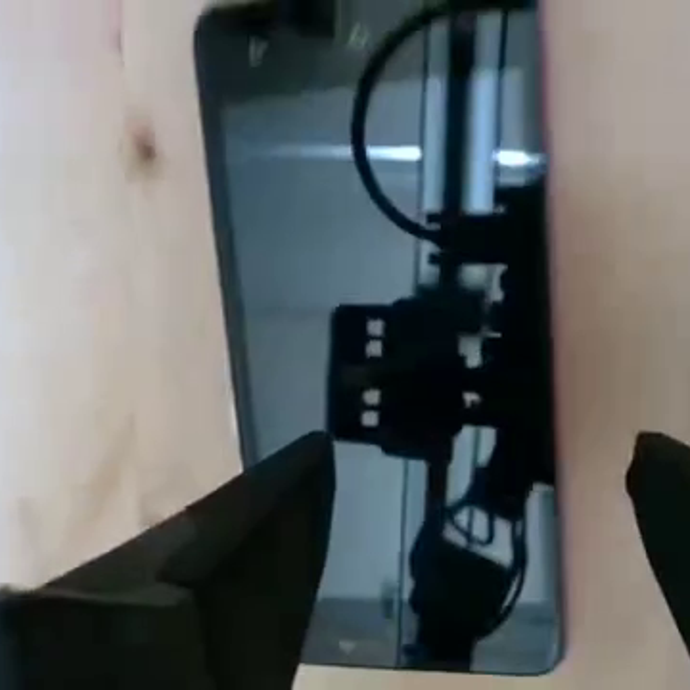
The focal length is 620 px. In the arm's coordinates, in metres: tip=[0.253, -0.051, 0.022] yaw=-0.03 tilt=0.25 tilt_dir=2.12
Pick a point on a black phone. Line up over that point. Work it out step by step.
Black phone: at (384, 288)
Going straight down, the gripper lands at: (500, 420)
Gap right in the image ~ -0.026 m
Gap up in the image ~ 0.029 m
Image right, in the arm's axes = (cos(yaw), sin(yaw)) = (cos(-0.03), sin(-0.03)) = (1.000, -0.030)
Image up, in the arm's axes = (-sin(yaw), cos(yaw)) = (0.030, 1.000)
Move = gap right * image right + gap up * image up = -0.026 * (1.000, -0.030) + 0.029 * (0.030, 1.000) = (-0.025, 0.030) m
New position = tip + move = (0.253, -0.051) + (-0.025, 0.030) = (0.228, -0.021) m
Distance to move = sqrt((-0.025)**2 + 0.030**2) = 0.039 m
Lined up before the move (within 0.02 m)? 0.039 >= 0.02, so no
